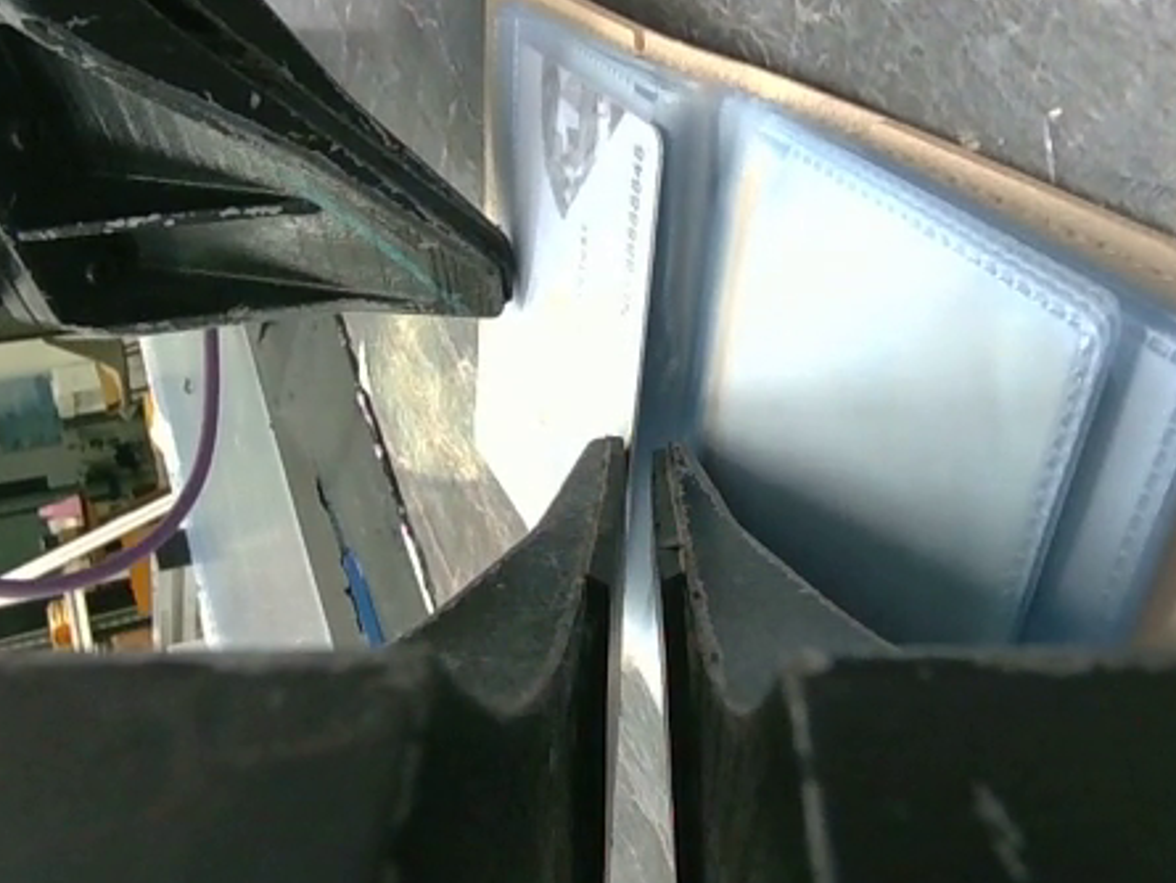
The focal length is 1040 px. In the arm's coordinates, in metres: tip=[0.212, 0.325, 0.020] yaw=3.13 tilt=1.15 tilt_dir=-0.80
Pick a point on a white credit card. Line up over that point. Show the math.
White credit card: pixel (577, 157)
Where the gripper would land: (702, 448)
Error right in the image ~ -0.014 m
Error up in the image ~ 0.043 m
Image right, in the arm's axes = (cos(yaw), sin(yaw)) = (cos(3.13), sin(3.13)) = (-1.000, 0.012)
Image up, in the arm's axes = (-sin(yaw), cos(yaw)) = (-0.012, -1.000)
Move = error right * image right + error up * image up = -0.014 * (-1.000, 0.012) + 0.043 * (-0.012, -1.000) = (0.013, -0.043) m
Target = tip + move = (0.212, 0.325) + (0.013, -0.043) = (0.225, 0.282) m
Length of the move = sqrt(0.013**2 + (-0.043)**2) = 0.045 m
Lined up before the move (within 0.02 m)? 0.045 >= 0.02, so no
